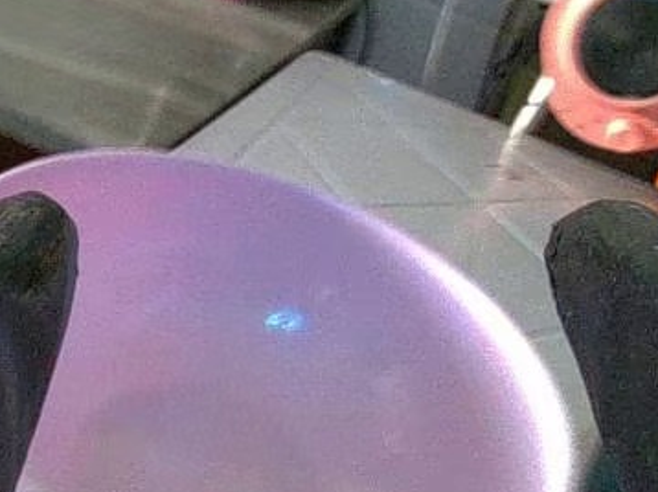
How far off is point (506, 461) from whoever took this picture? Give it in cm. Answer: 17.5
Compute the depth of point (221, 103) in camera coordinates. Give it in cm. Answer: 44.1
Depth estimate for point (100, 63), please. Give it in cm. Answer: 42.5
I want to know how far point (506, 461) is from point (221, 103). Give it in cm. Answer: 31.6
